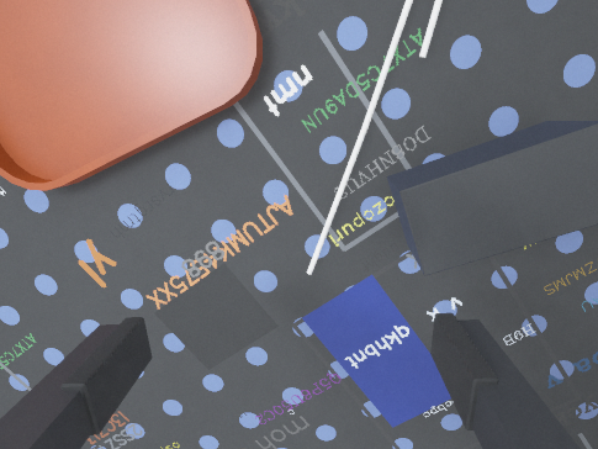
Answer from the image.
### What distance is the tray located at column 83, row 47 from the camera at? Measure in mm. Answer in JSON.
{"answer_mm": 168}

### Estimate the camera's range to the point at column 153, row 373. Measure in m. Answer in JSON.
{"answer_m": 0.221}

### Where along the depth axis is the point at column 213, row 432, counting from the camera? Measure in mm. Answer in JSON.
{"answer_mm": 231}

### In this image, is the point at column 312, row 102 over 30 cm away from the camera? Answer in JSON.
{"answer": false}

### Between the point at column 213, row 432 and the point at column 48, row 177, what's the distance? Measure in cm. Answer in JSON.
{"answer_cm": 18.4}

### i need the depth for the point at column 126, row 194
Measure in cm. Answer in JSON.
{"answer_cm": 18.9}

